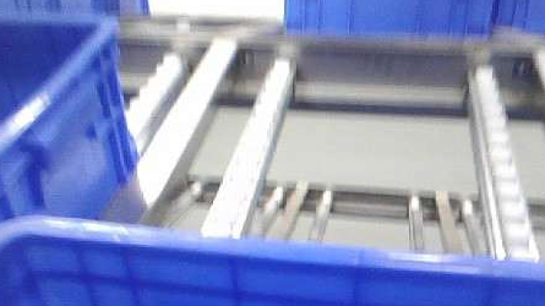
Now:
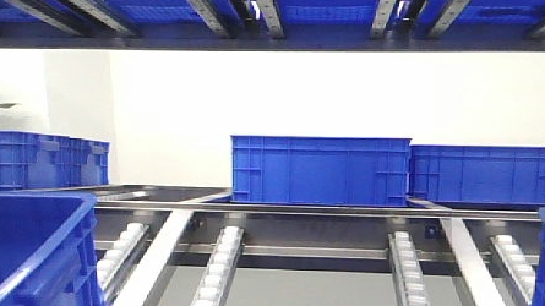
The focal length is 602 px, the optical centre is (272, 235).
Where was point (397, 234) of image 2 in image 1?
[479, 72]
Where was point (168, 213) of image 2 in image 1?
[209, 45]
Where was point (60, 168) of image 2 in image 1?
out of view
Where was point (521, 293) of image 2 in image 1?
out of view
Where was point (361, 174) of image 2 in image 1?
out of view
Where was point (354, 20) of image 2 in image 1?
out of view
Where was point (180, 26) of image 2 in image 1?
out of view
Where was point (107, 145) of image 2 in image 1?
out of view
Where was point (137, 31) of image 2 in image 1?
out of view
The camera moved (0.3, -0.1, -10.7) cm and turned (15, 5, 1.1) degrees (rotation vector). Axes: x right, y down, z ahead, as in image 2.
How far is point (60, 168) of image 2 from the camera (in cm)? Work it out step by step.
Match in image 1: out of view, so can't triangulate
Depth ≈ 173.5 cm
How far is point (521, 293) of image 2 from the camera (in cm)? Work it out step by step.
Match in image 1: out of view, so can't triangulate
Depth ≈ 88.8 cm
